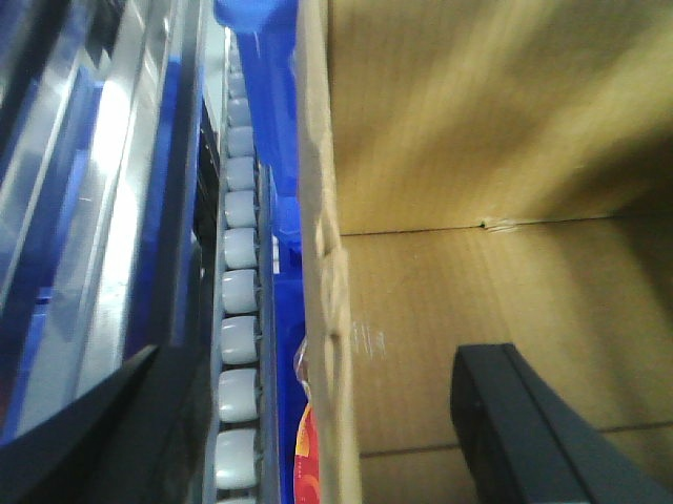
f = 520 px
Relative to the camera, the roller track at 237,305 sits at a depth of 35 cm.
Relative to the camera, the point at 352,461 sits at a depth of 9 cm.
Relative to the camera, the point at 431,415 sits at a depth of 29 cm.
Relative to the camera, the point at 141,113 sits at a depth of 42 cm.
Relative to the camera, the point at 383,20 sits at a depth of 22 cm.
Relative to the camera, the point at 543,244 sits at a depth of 36 cm.
